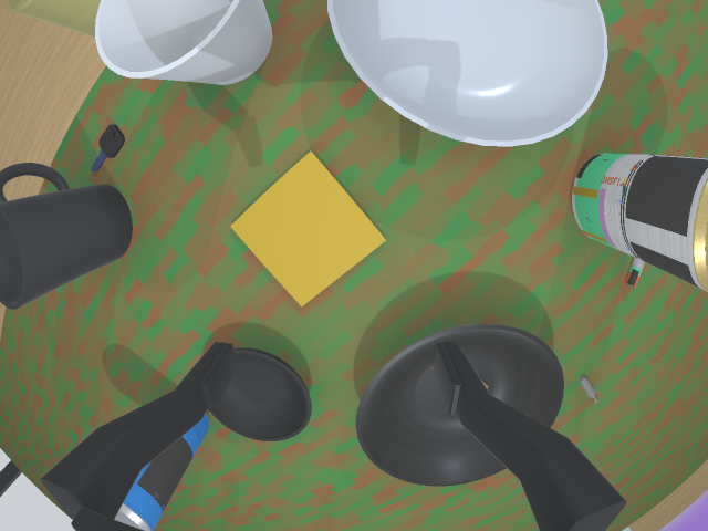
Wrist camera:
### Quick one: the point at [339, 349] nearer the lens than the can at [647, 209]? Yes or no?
no

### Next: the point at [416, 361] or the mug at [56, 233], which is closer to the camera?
the mug at [56, 233]

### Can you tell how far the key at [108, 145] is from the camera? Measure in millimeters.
208 millimeters

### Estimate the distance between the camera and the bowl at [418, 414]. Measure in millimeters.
258 millimeters

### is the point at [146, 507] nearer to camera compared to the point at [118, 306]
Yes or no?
yes

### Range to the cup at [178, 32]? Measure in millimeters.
168 millimeters

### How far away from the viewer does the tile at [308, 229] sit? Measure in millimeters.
219 millimeters

